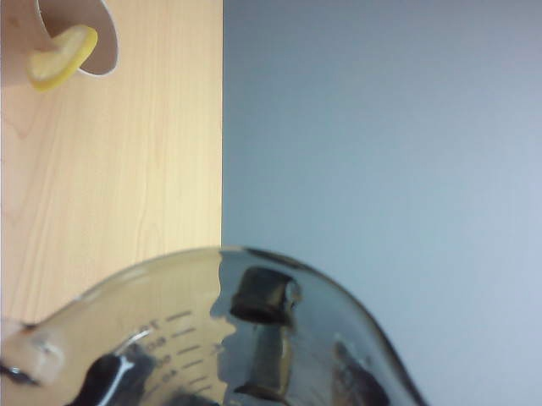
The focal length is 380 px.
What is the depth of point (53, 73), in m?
0.24
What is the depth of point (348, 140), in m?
0.65
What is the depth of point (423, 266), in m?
0.57
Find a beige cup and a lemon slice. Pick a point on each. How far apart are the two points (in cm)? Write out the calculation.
Beige cup: at (103, 46), depth ≈ 30.7 cm
Lemon slice: at (62, 55), depth ≈ 24.1 cm
Gap across the image ≈ 3.2 cm
Depth gap = 30.7 - 24.1 = 6.6 cm
Total distance = √(gap across the image² + depth gap²) = √(3.2² + 6.6²) = 7.3 cm
